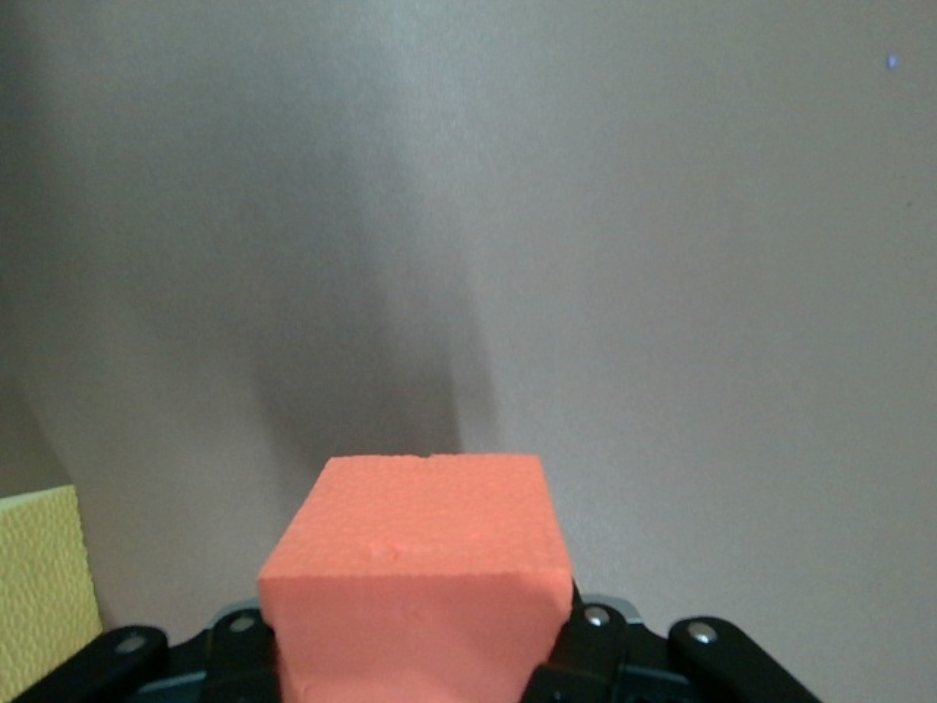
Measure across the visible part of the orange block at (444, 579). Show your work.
Real span ~ 6.4 cm
Edges: (259, 579), (571, 579)
Apparent span = 571 - 259 = 312 px
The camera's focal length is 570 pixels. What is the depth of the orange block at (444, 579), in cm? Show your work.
Distance = focal length * real span / apparent span = 570 * 6.4 / 312 = 11.7 cm
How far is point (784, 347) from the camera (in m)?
0.25
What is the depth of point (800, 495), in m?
0.25
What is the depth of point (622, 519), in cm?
24.1
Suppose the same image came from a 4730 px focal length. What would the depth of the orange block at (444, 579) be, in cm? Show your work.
Distance = focal length * real span / apparent span = 4730 * 6.4 / 312 = 97.0 cm
